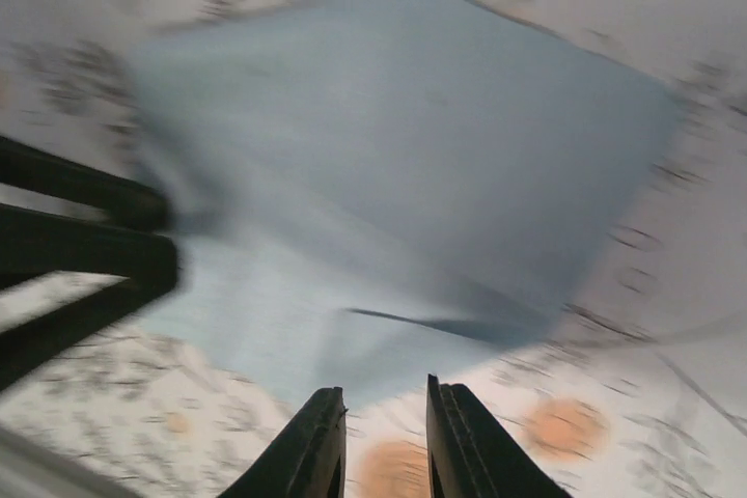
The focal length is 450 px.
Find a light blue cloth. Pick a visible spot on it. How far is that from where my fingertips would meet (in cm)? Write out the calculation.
Where the fingertips would meet: at (394, 411), depth ≈ 9.5 cm
Light blue cloth: at (400, 150), depth ≈ 12.2 cm
Forward = object depth − fingertip depth = 12.2 − 9.5 = 2.7 cm
Right of the fingertips ≈ 0.2 cm
Down from the fingertips ≈ -6.2 cm
Total distance = √(forward² + right² + down²) = √(2.7² + 0.2² + (-6.2)²) = 6.8 cm
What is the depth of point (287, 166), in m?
0.133
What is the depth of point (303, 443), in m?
0.067
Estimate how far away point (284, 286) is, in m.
0.144
